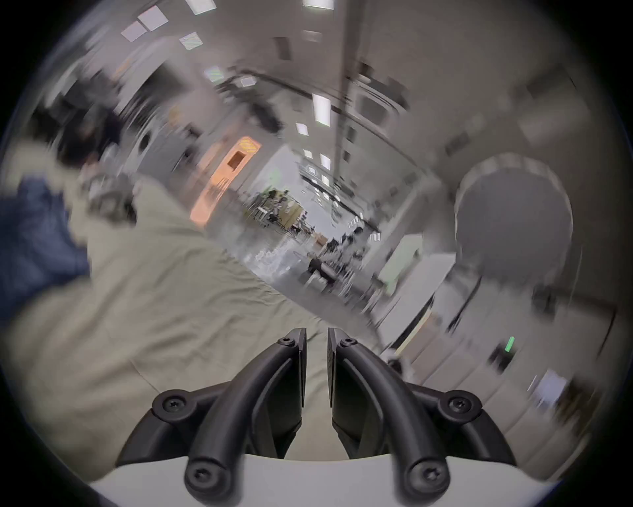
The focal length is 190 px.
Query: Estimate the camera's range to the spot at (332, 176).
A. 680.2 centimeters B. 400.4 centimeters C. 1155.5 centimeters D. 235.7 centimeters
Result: A. 680.2 centimeters
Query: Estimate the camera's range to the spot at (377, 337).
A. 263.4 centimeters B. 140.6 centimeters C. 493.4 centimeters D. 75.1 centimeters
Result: A. 263.4 centimeters
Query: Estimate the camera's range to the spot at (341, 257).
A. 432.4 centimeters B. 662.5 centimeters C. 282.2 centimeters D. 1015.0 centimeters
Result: A. 432.4 centimeters
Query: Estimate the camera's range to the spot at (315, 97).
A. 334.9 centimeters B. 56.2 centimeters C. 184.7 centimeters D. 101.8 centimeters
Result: A. 334.9 centimeters
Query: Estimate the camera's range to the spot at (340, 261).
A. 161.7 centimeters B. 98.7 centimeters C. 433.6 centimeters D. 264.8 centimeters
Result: C. 433.6 centimeters
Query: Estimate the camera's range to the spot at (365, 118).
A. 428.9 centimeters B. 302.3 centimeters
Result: B. 302.3 centimeters
